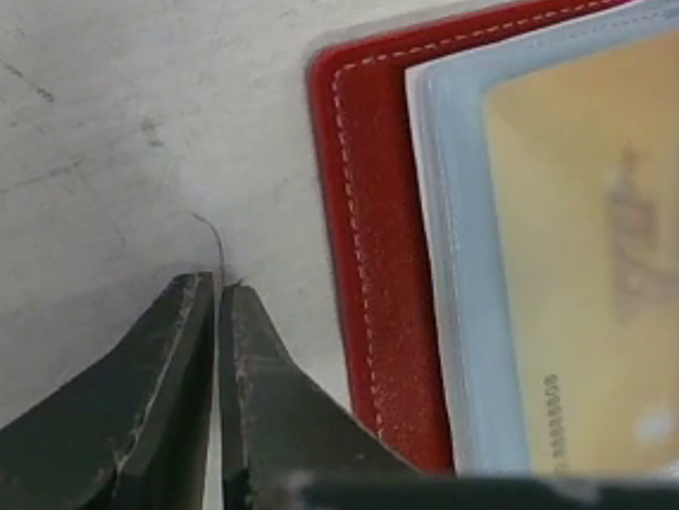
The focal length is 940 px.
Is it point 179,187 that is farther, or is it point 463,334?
point 463,334

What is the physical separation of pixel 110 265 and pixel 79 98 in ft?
0.087

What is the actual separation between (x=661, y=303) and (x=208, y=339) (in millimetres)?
98

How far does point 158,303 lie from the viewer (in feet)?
0.423

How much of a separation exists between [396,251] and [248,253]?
0.025 m

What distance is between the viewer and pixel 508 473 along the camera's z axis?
0.614 feet

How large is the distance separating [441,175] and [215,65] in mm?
42

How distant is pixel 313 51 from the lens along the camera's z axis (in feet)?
0.485

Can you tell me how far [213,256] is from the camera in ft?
0.495

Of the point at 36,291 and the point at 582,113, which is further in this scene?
the point at 582,113

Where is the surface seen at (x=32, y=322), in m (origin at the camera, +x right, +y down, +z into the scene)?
(-0.047, 0.010, 0.140)

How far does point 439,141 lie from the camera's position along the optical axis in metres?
0.156

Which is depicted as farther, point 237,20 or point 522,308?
point 522,308

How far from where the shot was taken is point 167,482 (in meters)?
0.079

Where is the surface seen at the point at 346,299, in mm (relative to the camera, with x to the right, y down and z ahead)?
(1, 7, 161)

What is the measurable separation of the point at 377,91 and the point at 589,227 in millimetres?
48

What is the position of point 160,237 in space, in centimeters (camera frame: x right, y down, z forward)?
(-2.8, -0.3, 14.6)

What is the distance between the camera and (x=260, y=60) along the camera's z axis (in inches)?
5.68

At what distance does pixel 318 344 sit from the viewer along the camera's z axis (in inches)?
6.49

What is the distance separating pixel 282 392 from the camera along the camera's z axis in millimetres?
98
